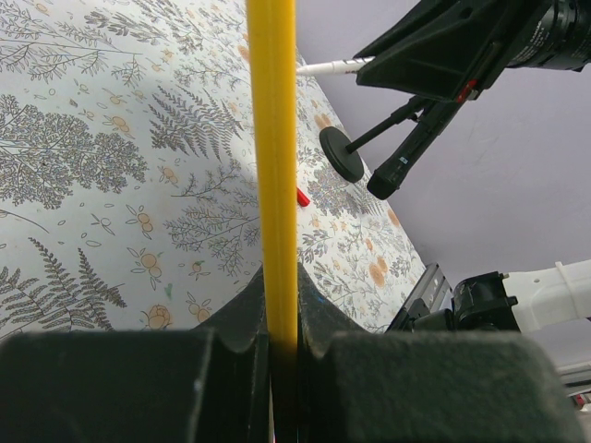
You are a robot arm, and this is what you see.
Question: what is distance of pixel (221, 22) to the camera
Answer: approx. 22.3in

Question: Need depth of pixel (25, 320) from the camera.
Answer: approx. 7.8in

Question: Give the 3D distance separating pixel (35, 182) and pixel (518, 77).
Answer: approx. 29.5in

